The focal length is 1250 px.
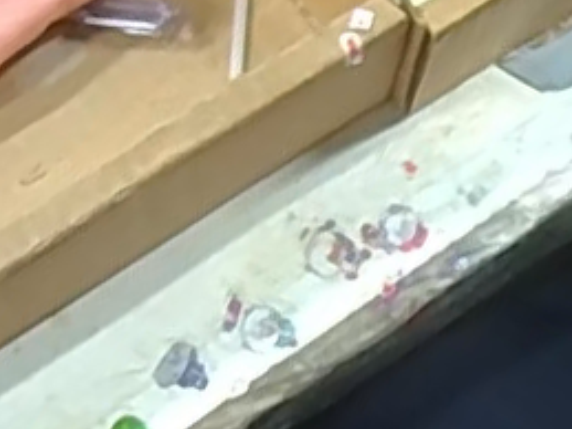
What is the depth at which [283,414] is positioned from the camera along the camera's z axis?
14.79 inches

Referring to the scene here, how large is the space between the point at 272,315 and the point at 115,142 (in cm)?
7.3

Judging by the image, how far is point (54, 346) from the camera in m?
0.372

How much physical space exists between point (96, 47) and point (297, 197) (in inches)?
3.21

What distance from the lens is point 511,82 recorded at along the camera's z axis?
0.408 m

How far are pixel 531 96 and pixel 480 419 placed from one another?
13.0 cm

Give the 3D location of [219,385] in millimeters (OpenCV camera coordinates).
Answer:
(-20, 50, 369)

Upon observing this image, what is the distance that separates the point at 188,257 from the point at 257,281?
0.87 inches

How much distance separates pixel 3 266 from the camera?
1.050 feet

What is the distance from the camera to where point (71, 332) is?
37.4 centimetres

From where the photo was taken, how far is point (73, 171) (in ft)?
1.266

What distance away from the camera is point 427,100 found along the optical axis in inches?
15.87

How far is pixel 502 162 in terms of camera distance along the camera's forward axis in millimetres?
398

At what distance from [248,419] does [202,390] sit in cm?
1.6

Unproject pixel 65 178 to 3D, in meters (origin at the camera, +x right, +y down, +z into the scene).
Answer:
(-0.069, -0.011, 0.384)

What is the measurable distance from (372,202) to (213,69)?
6.6 cm

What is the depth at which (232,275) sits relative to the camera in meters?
0.380

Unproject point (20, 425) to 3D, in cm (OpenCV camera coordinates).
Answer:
(-7.7, 6.1, 36.2)
